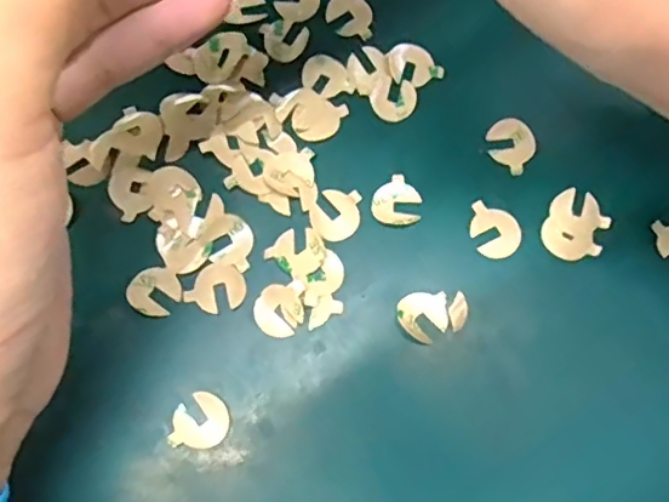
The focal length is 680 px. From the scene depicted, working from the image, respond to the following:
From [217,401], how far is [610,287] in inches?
5.46

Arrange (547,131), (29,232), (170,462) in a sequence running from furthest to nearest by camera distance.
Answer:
(547,131) → (170,462) → (29,232)

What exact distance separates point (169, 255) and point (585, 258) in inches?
5.68

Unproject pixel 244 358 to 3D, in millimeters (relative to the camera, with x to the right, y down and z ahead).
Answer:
(-30, 36, 225)

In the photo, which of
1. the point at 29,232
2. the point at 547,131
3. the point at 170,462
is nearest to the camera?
the point at 29,232

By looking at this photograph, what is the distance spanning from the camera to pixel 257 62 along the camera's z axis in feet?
0.821

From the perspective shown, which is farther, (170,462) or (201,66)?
(201,66)

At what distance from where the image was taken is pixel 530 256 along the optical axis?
236mm

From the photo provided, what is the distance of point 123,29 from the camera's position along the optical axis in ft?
0.576

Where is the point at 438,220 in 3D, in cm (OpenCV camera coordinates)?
(3.6, -1.1, 23.9)

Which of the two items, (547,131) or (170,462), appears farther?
(547,131)

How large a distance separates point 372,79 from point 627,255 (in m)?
0.110

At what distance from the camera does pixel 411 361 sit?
0.226 meters

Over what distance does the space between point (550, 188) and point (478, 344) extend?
0.207 feet

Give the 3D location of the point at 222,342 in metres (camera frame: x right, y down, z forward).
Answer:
(-0.037, 0.030, 0.225)

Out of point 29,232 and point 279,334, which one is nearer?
point 29,232

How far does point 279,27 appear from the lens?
0.258m

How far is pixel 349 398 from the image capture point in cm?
22.4

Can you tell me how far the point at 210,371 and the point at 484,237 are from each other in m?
0.104

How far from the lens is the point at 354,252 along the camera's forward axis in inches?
9.22

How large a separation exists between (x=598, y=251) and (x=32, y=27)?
0.188m

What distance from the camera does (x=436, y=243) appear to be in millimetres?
236

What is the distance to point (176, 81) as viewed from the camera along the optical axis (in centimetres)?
25.0
